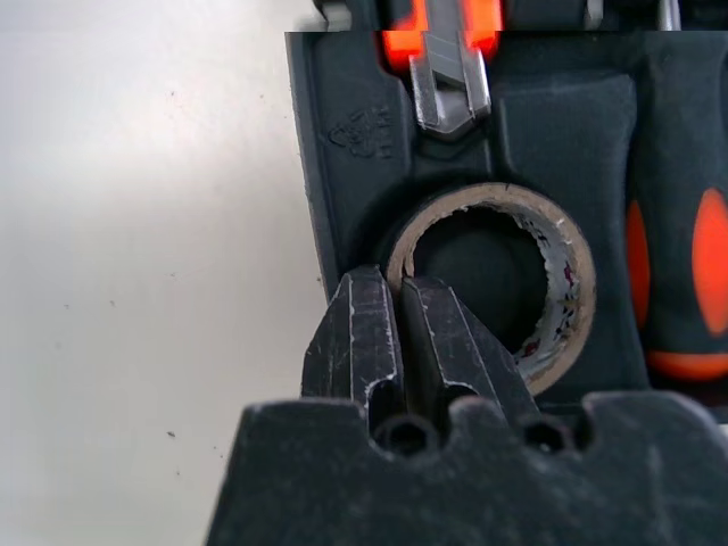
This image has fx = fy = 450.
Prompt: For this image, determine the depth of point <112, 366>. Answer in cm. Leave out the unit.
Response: 12.6

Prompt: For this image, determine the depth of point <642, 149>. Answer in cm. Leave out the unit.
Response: 10.7

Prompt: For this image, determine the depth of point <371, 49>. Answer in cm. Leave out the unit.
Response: 10.8

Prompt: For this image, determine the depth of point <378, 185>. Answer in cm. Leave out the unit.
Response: 10.7

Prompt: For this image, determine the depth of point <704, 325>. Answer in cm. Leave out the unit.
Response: 10.4

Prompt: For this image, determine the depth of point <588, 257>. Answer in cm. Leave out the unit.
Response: 10.4

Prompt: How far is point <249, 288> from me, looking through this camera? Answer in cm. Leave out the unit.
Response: 12.5

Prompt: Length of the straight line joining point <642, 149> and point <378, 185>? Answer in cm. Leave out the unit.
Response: 6.4

